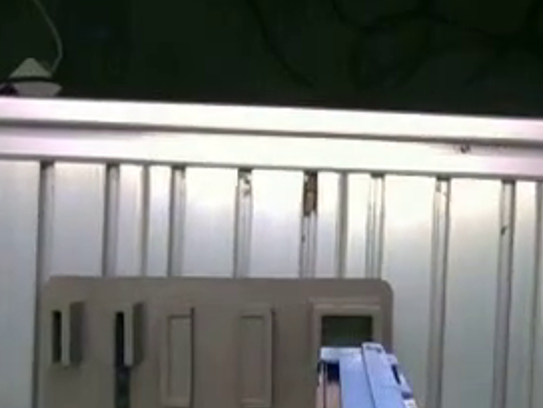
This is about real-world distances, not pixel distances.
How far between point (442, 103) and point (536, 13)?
0.217m

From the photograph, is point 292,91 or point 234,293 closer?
point 234,293

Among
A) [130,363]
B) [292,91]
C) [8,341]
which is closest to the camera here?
[130,363]

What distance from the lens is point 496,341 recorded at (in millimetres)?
471

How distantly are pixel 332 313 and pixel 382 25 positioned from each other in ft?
3.185

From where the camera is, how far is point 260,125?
485mm

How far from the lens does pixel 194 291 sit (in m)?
0.472

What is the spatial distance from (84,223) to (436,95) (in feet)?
3.089

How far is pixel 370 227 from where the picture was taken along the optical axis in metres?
0.479

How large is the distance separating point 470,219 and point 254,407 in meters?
0.171

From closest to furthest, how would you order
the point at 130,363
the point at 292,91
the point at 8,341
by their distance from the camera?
the point at 130,363 < the point at 8,341 < the point at 292,91

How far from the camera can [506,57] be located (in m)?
1.317

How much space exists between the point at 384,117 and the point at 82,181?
0.611 ft

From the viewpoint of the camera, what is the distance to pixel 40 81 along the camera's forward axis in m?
1.355

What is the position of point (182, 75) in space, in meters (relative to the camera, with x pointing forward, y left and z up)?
(1.354, 0.146, 0.213)

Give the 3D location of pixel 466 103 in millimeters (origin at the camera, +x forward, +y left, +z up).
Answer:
(1320, -326, 168)

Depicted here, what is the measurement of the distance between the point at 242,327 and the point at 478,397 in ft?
0.491

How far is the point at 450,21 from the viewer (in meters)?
1.325

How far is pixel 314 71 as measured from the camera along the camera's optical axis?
133.9 centimetres

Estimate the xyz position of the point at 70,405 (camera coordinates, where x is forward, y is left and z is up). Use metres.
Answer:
(0.475, 0.119, -0.120)

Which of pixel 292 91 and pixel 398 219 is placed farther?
pixel 292 91

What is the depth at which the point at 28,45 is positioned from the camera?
4.496 ft
